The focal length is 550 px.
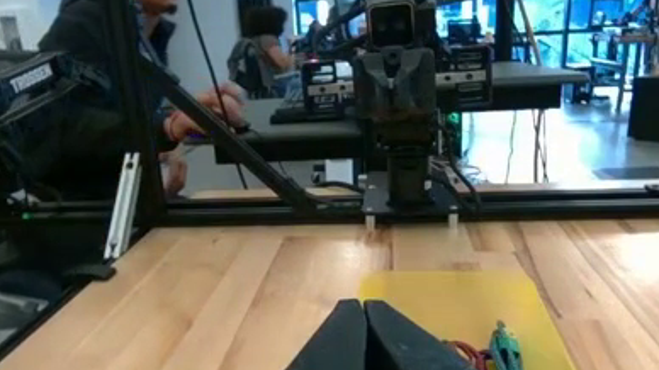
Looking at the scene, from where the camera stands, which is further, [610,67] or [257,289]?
[610,67]

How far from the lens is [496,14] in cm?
116.0

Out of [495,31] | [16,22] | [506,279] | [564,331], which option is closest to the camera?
[564,331]

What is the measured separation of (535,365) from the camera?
407mm

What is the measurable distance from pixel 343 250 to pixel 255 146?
1.550 ft

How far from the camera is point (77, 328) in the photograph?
498 mm

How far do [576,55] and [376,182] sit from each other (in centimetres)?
487.3

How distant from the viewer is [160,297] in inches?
21.80

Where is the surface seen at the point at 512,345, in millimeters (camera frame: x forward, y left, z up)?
(399, -134, -118)

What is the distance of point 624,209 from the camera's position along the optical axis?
2.338 ft

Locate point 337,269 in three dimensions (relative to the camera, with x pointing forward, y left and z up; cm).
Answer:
(59.9, -0.8, -9.2)

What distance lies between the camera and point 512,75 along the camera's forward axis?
1068mm

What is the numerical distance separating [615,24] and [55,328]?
5318mm

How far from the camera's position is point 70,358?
44.6 centimetres

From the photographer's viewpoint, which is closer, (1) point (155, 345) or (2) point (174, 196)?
(1) point (155, 345)

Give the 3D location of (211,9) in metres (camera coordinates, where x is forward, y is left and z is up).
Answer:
(5.061, 1.068, 1.575)

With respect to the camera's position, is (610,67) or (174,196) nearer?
(174,196)

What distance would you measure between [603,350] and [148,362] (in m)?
0.36

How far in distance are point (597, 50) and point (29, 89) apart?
5178 mm

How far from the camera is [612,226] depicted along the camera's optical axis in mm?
686

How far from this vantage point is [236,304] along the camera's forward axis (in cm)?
52.8

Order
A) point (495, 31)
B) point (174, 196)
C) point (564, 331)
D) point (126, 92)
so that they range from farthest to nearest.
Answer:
1. point (495, 31)
2. point (174, 196)
3. point (126, 92)
4. point (564, 331)

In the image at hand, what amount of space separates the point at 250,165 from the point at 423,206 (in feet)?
0.77
